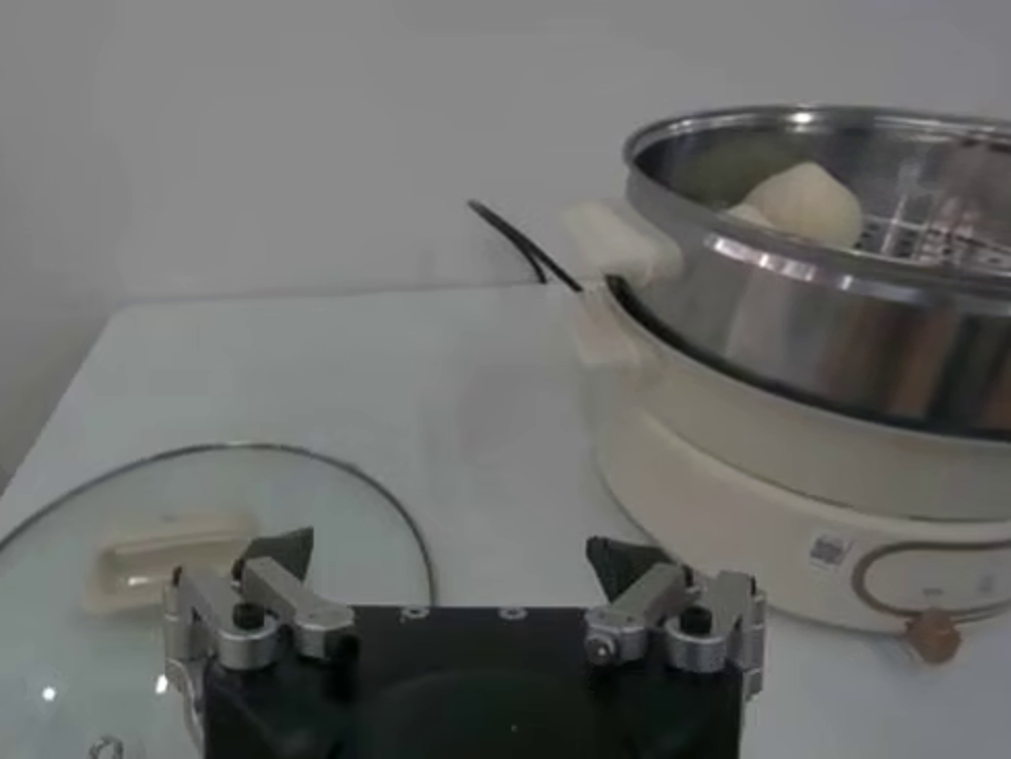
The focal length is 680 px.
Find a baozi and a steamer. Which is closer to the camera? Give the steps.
Baozi: at (803, 201), depth ≈ 42.2 cm
Steamer: at (846, 312), depth ≈ 29.7 cm
Comparison: 29.7 < 42.2
Closer to the camera: steamer
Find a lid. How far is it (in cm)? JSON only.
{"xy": [147, 586], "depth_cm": 36.2}
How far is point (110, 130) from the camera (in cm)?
61.0
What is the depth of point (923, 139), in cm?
44.7
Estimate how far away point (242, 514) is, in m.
0.381
